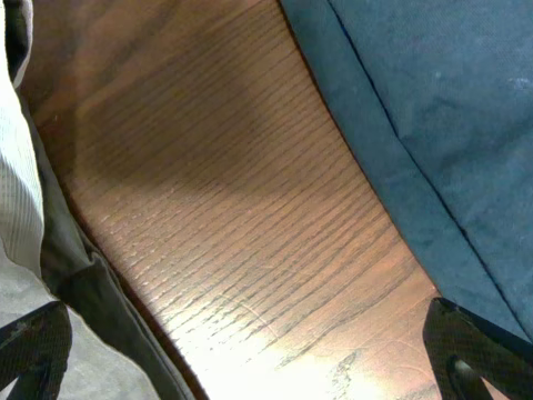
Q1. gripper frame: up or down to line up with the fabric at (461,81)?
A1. Up

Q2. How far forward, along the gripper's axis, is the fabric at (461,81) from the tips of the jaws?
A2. 11.9 centimeters

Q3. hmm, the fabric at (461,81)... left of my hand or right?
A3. Right

